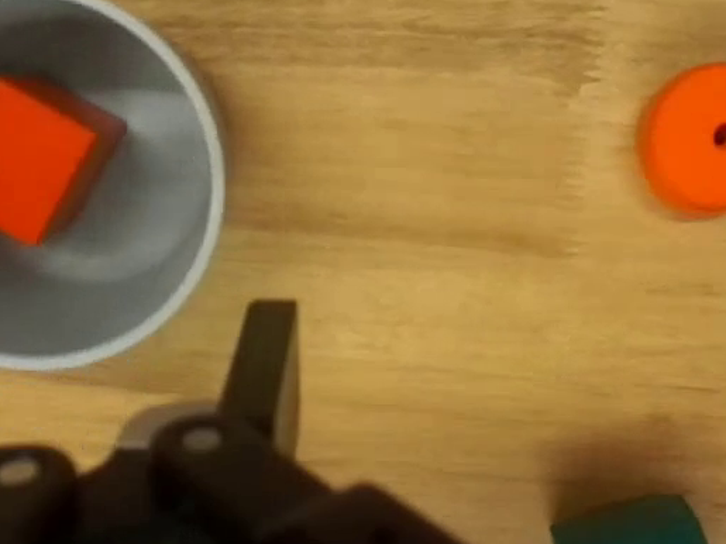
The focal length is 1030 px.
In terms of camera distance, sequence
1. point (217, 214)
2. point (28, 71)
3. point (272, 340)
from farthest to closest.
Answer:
point (28, 71) > point (217, 214) > point (272, 340)

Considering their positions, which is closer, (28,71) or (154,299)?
(154,299)

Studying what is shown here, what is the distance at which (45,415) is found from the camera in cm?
29.9

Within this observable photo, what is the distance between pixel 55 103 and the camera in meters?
0.25

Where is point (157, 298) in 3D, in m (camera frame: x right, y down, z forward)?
(-0.048, 0.006, 0.240)

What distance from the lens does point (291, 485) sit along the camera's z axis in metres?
0.10

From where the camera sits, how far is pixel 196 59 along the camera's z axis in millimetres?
277

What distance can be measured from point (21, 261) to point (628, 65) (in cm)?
17.2

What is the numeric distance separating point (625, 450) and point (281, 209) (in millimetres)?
121

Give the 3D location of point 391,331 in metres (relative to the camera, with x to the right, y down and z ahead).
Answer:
(0.008, 0.017, 0.294)

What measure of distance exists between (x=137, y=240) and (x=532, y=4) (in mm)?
124

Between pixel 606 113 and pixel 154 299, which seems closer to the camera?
pixel 154 299

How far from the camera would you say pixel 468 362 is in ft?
0.97

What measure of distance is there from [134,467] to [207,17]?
181mm

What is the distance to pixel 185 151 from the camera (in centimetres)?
27.8

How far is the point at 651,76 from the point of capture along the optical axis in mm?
278

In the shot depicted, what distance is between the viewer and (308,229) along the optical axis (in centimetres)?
28.7

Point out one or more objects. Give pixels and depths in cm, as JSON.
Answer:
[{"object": "red block", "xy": [16, 157], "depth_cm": 24.4}, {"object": "round orange block", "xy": [721, 157], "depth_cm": 26.2}]
